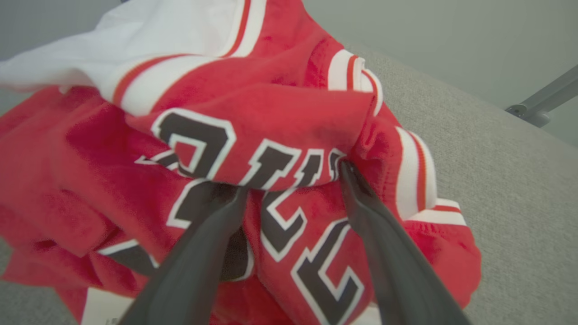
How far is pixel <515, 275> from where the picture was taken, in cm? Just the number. 13.7
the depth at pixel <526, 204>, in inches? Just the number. 6.4
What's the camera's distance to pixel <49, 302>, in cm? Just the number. 10.3
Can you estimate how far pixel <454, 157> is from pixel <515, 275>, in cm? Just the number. 8.8
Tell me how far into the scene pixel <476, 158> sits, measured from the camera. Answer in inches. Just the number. 6.9
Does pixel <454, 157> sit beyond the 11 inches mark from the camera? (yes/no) No.
